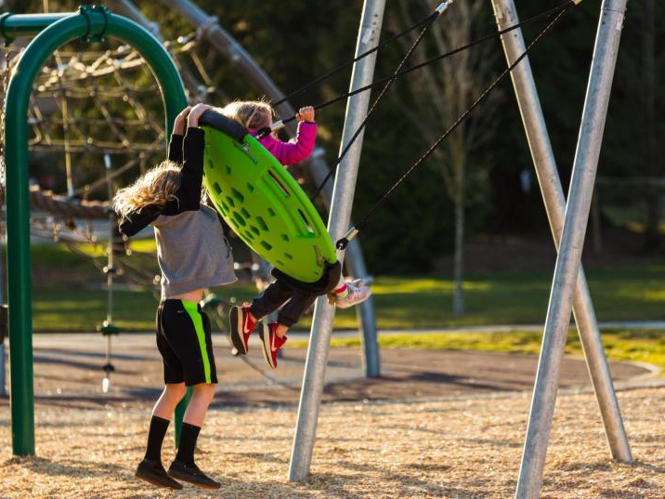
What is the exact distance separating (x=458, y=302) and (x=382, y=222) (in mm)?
16927

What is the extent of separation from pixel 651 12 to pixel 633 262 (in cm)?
569

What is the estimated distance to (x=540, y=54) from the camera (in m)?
56.7

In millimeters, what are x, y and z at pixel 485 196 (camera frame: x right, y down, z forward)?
(3496, -1212, 56283)

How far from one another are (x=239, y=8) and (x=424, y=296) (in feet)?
56.5

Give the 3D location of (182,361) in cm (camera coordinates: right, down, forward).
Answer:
(-63, 47, 1029)

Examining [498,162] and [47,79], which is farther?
[498,162]

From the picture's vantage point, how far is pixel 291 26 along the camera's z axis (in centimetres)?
6095

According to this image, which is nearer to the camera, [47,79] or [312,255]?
[312,255]

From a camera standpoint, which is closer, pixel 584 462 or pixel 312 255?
pixel 312 255

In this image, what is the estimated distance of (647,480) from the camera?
11487 millimetres

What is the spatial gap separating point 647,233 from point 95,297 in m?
18.0

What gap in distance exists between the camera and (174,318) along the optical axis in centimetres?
1019

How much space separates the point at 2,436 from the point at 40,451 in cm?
192

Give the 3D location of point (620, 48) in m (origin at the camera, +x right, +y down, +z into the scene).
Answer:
(6.65, -4.63, 56.72)

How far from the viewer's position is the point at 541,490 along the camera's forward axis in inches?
441

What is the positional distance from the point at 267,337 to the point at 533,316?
24.3 meters

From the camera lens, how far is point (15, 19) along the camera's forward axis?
14.0 meters

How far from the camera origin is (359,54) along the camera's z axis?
1205 centimetres

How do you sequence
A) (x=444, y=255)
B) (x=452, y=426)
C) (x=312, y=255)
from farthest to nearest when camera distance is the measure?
1. (x=444, y=255)
2. (x=452, y=426)
3. (x=312, y=255)

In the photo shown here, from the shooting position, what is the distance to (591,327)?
40.1ft

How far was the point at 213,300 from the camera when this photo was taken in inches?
843

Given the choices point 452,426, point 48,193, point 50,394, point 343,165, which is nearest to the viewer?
point 343,165
